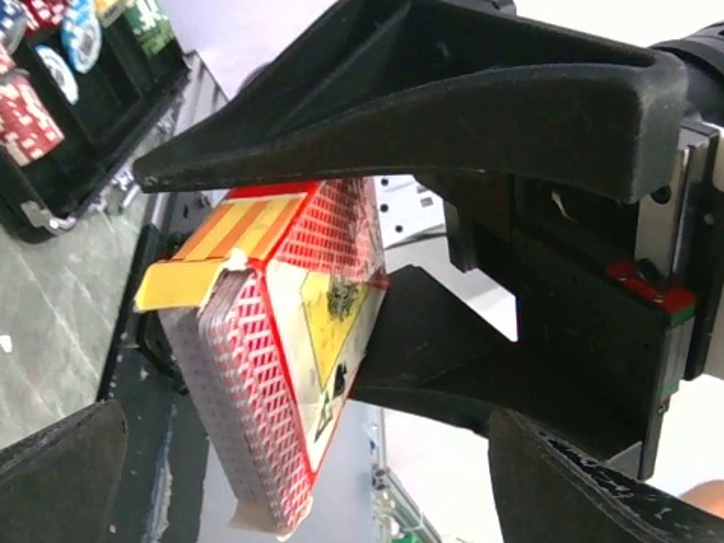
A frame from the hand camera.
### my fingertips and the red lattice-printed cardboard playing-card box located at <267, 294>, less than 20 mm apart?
no

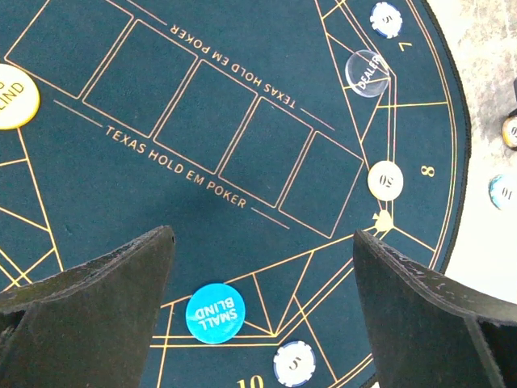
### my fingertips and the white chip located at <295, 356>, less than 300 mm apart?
yes

